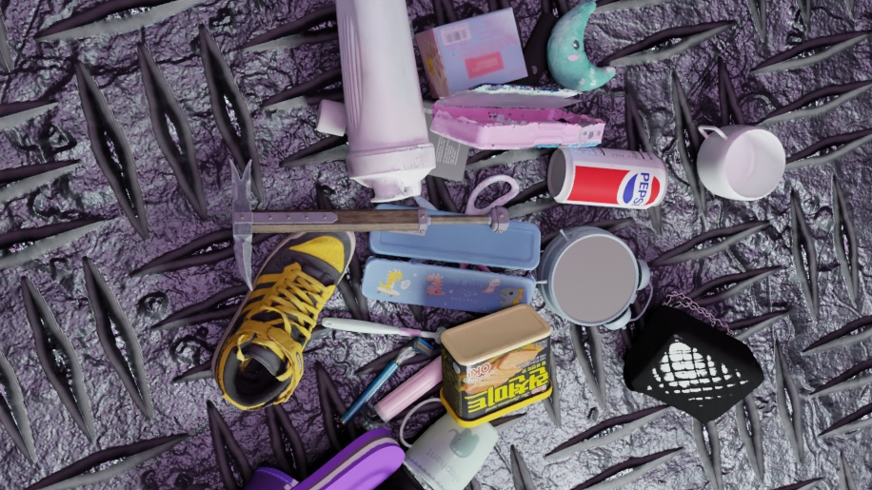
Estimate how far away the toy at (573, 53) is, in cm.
103.6
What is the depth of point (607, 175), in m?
1.027
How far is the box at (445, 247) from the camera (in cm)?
103.4
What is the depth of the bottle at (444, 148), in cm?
99.7
